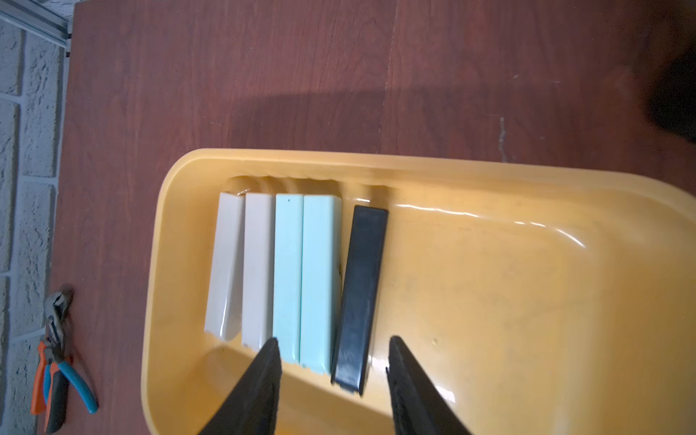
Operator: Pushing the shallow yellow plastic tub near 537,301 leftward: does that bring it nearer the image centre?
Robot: yes
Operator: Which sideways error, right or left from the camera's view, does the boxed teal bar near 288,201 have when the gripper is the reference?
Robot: left
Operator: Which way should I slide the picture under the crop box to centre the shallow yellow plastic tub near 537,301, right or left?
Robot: left
